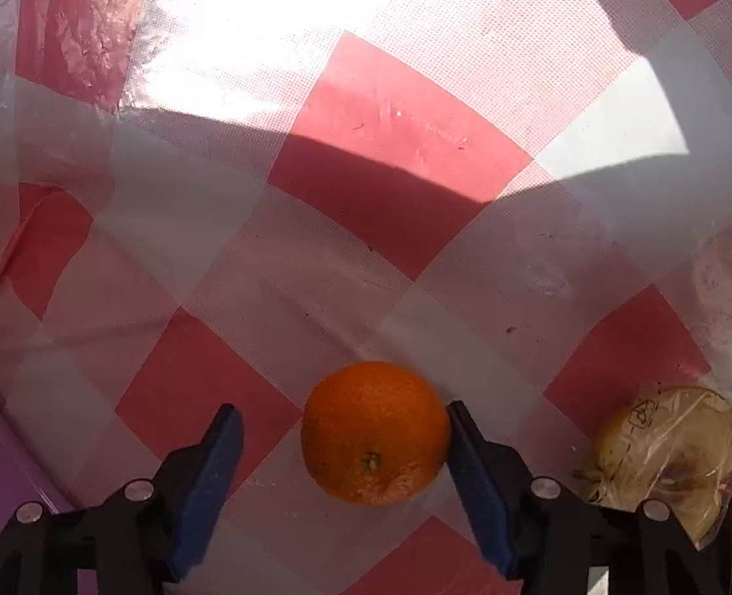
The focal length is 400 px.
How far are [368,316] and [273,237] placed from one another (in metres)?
0.04

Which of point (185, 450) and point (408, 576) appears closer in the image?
point (185, 450)

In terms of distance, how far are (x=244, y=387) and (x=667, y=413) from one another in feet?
0.45

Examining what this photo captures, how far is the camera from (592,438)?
0.12m

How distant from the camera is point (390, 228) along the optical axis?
4.74 inches

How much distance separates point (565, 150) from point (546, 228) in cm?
2.6

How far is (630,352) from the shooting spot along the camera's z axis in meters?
0.12

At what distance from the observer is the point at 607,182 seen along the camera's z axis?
9.0 centimetres

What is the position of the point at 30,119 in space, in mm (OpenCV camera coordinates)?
(-128, -71, 103)

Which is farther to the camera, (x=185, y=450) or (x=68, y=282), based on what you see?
(x=68, y=282)

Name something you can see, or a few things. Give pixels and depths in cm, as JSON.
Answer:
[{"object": "red-and-white checked plastic tablecloth", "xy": [398, 144], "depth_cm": 10.1}]

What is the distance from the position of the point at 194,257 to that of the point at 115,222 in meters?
0.04

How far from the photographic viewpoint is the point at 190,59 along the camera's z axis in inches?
3.55

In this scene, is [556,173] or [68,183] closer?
[556,173]

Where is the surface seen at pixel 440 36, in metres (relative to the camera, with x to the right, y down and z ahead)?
(0.017, -0.059, 0.076)

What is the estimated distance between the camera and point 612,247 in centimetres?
10.4

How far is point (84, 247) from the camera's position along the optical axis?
13.5 cm

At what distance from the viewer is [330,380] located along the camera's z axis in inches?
4.18
